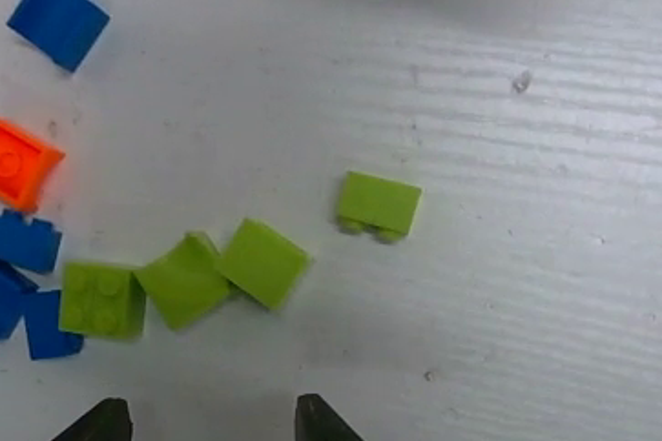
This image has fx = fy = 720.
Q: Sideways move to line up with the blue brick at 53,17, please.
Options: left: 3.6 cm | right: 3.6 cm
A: left: 3.6 cm
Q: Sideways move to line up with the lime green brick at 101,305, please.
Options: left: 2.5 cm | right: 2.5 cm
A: left: 2.5 cm
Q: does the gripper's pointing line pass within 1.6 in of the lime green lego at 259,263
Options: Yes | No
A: Yes
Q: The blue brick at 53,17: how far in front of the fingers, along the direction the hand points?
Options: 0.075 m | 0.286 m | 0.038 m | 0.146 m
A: 0.075 m
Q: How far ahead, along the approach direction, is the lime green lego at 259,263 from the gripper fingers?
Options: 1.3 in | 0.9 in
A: 0.9 in
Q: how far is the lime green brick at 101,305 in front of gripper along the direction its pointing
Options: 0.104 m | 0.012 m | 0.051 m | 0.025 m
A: 0.025 m
